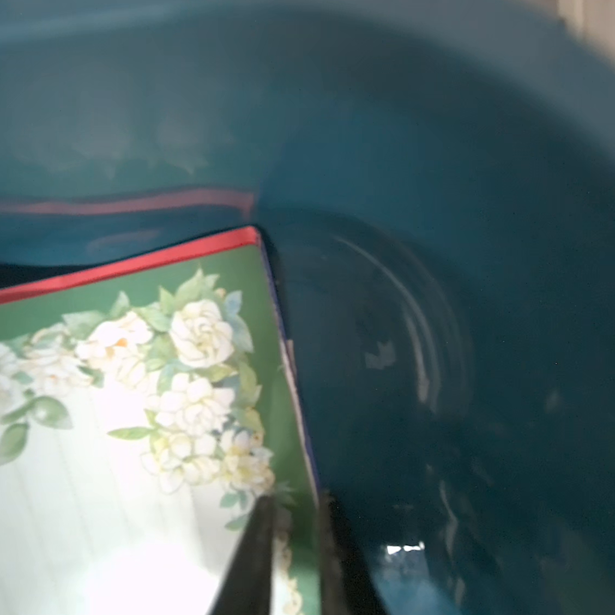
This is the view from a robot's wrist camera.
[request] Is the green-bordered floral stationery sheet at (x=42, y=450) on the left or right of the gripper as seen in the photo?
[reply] Left.
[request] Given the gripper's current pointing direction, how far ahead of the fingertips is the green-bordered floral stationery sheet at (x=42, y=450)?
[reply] Approximately 0.7cm.
